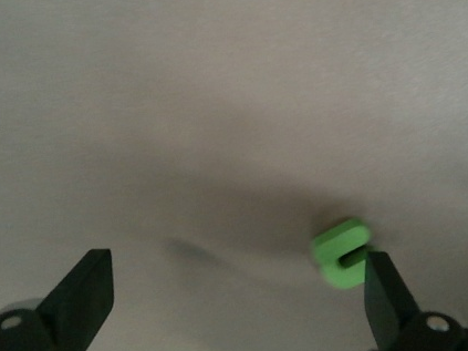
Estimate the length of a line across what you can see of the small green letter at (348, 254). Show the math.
Actual size ≈ 2.4 cm
Endpoints: (318, 269), (369, 244)
Size in pixels = √((369 − 318)² + (269 − 244)²) = 57 px
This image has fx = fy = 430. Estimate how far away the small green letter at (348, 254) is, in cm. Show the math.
Depth = focal length × actual size ÷ size in pixels = 430 × 2.4 ÷ 57 = 18.1 cm
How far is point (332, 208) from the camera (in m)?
0.175
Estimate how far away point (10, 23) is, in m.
0.163
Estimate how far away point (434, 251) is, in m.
0.178
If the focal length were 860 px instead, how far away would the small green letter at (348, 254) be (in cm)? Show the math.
Depth = focal length × actual size ÷ size in pixels = 860 × 2.4 ÷ 57 = 36.2 cm
